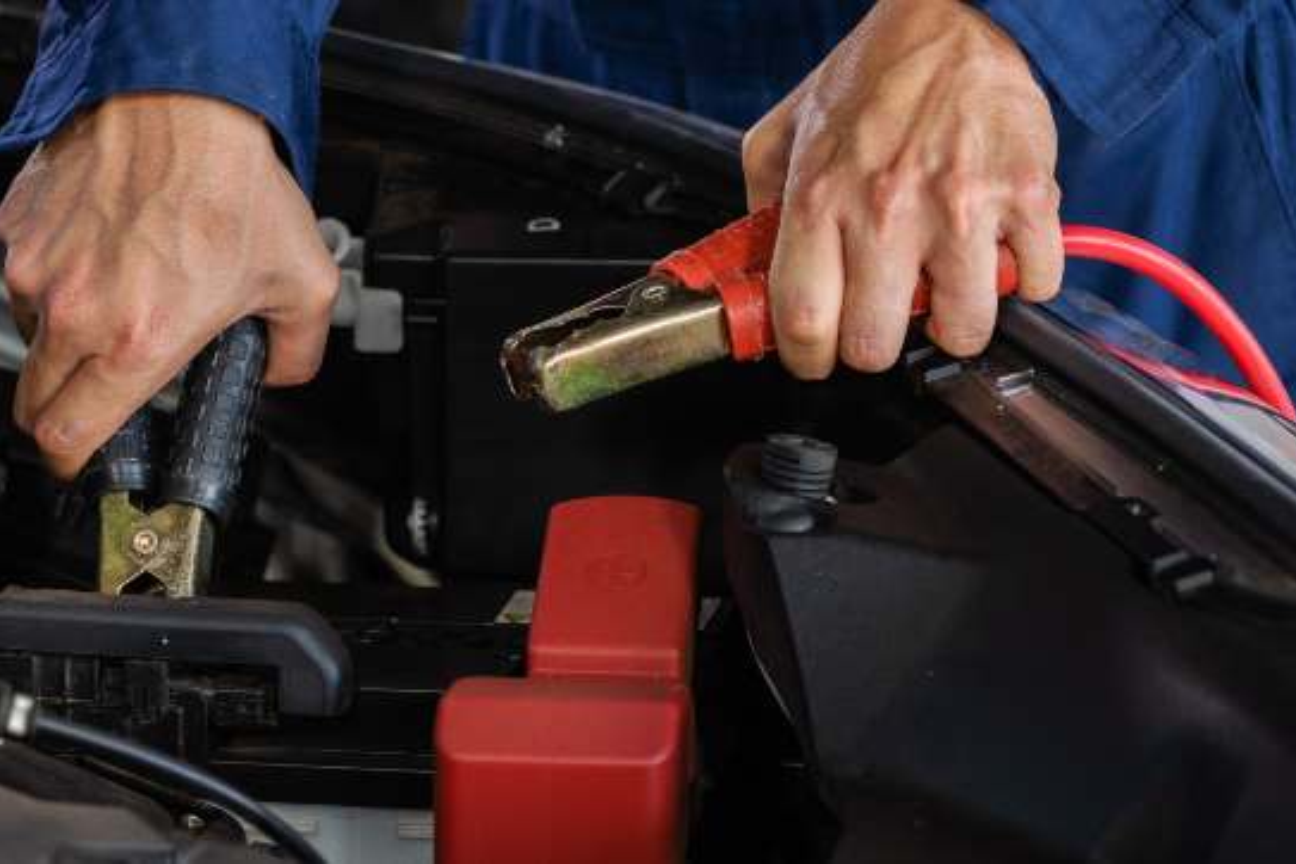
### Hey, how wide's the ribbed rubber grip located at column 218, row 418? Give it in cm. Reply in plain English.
The real width of the ribbed rubber grip located at column 218, row 418 is roughly 2.9 centimetres.

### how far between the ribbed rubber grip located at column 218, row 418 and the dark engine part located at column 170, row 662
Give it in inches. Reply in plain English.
The real-world distance between the ribbed rubber grip located at column 218, row 418 and the dark engine part located at column 170, row 662 is approximately 6.3 inches.

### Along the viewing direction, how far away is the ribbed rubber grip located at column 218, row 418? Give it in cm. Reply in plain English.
Seen from the camera, the ribbed rubber grip located at column 218, row 418 lies at a depth of 126.4 centimetres.

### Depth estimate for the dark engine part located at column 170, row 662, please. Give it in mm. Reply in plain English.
The estimated depth of the dark engine part located at column 170, row 662 from the camera is 1133 millimetres.

